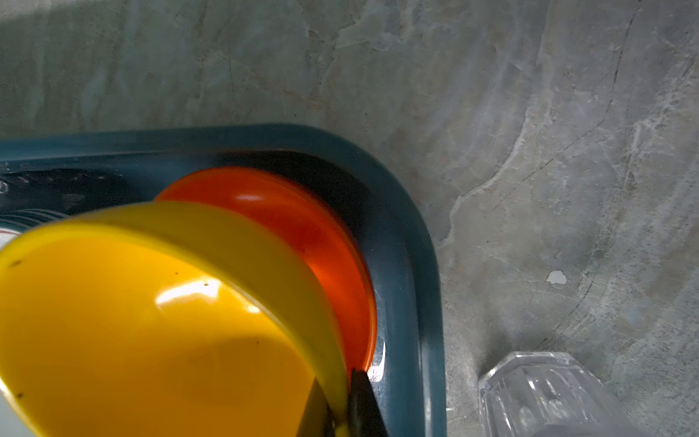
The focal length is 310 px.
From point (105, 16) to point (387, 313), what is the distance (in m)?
0.228

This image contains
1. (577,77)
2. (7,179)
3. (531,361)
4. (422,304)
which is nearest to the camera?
(422,304)

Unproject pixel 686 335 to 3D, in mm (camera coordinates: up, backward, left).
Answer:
(-53, -154, -162)

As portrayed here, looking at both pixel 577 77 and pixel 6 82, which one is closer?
pixel 577 77

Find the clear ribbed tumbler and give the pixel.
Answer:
(554, 419)

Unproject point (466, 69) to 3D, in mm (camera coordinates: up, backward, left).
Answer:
(66, -146, -55)

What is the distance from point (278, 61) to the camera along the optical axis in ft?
0.525

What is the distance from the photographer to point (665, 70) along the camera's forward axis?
132 millimetres

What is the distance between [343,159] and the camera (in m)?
0.092

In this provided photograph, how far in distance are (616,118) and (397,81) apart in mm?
98

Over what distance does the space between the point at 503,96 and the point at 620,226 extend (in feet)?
0.260

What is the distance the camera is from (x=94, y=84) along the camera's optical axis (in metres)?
0.183

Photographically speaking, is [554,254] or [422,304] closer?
[422,304]

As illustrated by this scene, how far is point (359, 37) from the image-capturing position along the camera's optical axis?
15.1 centimetres

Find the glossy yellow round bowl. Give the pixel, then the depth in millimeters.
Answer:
[154, 344], 122 millimeters

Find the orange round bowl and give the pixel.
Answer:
(316, 236)

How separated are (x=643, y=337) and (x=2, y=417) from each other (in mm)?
407

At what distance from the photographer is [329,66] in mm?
156

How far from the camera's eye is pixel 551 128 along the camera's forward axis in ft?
0.475

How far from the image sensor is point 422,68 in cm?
14.9
